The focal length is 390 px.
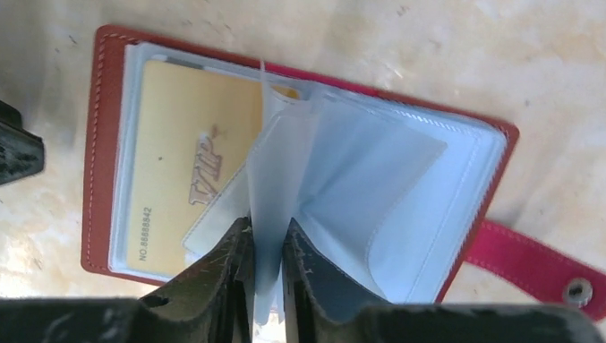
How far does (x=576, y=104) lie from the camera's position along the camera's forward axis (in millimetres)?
154

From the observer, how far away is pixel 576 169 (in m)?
0.164

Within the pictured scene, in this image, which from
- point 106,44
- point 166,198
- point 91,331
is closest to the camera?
point 91,331

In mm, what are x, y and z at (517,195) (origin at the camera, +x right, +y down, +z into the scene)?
(89, 10, 166)

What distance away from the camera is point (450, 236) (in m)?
0.167

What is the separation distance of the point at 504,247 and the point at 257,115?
11.8 cm

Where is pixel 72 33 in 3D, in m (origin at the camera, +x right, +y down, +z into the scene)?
(-0.083, -0.050, 0.133)

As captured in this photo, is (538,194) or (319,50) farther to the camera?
(538,194)

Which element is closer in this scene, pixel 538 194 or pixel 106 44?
pixel 106 44

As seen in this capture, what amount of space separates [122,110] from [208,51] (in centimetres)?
4.0

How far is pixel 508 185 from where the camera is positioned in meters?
0.164

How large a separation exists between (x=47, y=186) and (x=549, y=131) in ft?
0.665

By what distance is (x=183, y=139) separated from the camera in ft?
0.483

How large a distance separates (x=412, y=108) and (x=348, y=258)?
0.065 metres

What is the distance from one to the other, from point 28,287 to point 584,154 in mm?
246

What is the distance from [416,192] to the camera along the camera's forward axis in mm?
159

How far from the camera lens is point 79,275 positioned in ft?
0.546

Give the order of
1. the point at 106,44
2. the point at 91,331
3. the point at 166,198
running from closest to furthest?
the point at 91,331 → the point at 106,44 → the point at 166,198

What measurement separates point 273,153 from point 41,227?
10.7 cm

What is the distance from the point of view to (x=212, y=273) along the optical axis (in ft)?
0.291

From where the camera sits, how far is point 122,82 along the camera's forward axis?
140 millimetres

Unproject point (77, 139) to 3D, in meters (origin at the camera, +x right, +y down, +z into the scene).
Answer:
(-0.089, -0.013, 0.146)
